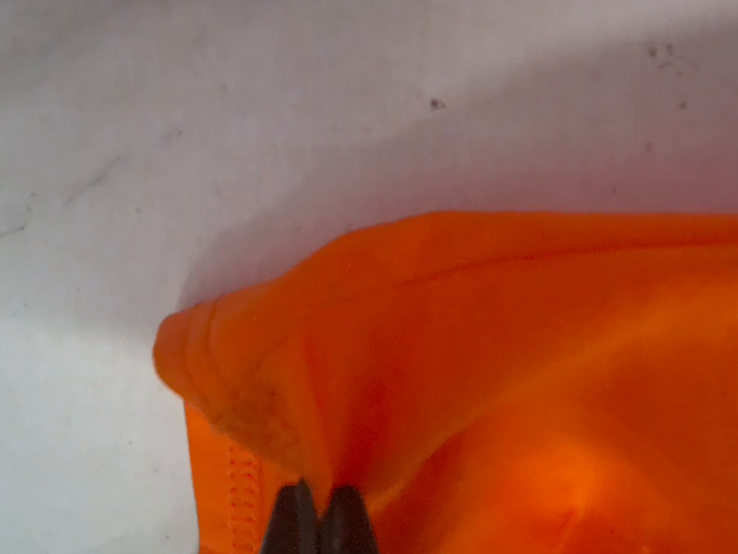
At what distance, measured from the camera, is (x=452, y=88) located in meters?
0.10

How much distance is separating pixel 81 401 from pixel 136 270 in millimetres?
36

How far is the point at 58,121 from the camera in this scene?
0.347ft

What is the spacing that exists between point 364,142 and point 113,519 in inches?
4.20

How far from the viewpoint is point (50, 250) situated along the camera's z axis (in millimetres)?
116

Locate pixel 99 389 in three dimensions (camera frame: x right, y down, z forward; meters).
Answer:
(-0.062, 0.024, 0.127)

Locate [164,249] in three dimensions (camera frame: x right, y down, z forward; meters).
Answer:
(-0.043, -0.006, 0.113)

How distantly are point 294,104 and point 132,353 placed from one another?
0.06 metres

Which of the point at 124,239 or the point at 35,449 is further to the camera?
the point at 35,449

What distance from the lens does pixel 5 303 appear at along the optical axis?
0.399 ft

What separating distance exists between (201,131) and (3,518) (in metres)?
0.11

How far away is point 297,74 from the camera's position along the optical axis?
98 mm

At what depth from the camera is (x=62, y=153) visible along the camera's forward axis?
10.8 cm

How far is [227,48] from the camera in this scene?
0.10m

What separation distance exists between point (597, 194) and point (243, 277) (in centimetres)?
6.9

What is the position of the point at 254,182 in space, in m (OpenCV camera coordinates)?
(-0.023, -0.018, 0.106)

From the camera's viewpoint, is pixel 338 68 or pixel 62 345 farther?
pixel 62 345

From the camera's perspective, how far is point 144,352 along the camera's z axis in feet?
0.40

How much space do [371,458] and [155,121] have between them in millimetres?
71

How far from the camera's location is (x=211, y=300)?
116 mm
